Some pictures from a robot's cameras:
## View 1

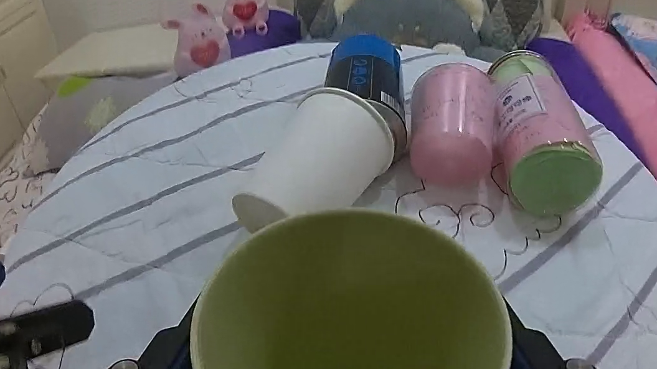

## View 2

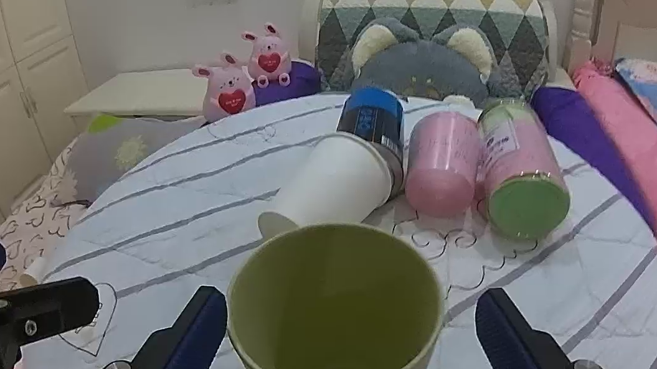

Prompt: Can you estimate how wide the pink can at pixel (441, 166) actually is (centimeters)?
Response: 5.7 cm

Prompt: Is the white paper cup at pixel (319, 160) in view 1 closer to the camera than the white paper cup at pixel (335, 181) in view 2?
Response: Yes

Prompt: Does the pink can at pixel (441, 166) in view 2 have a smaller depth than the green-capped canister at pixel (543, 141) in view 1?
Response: No

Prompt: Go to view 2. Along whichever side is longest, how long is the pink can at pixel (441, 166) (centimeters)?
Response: 9.3 cm

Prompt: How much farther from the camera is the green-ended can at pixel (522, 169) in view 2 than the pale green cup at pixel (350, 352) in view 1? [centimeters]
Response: 11.4 cm

